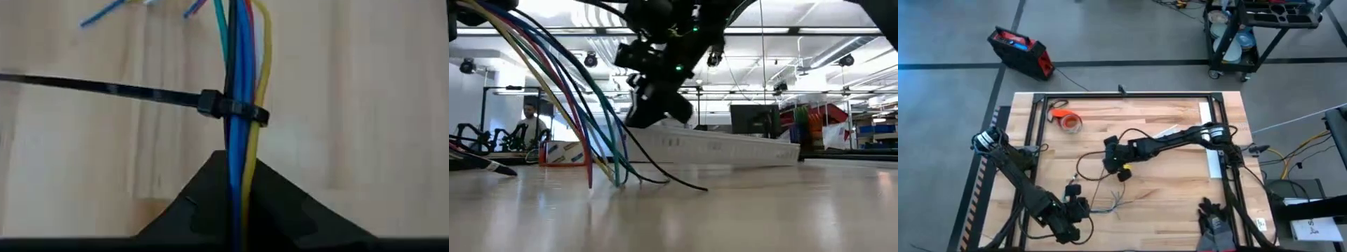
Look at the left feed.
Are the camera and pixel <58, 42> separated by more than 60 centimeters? No.
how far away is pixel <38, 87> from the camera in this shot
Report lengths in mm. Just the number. 237
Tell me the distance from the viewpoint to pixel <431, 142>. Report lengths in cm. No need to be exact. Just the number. 25
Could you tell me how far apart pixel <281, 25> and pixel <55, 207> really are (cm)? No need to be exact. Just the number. 21
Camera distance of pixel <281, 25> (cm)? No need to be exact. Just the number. 25
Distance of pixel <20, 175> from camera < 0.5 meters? Yes.
